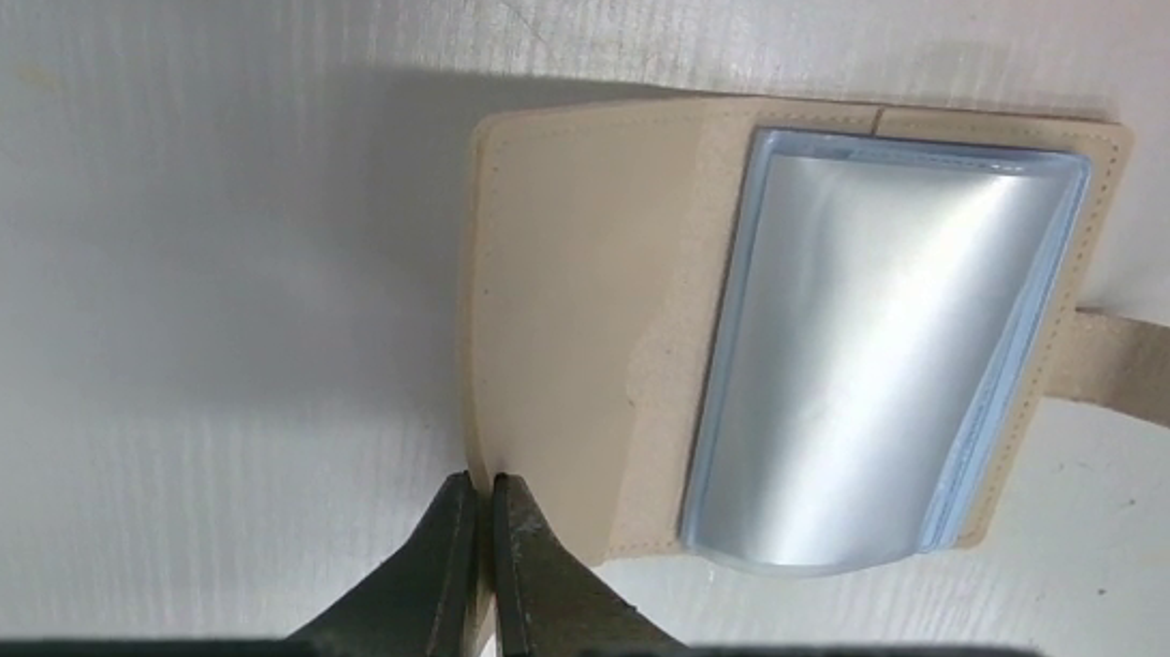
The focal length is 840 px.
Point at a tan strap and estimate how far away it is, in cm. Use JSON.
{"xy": [1117, 361], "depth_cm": 18.9}
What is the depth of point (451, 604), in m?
0.09
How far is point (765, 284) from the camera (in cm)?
17.2
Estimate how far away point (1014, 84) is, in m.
0.17
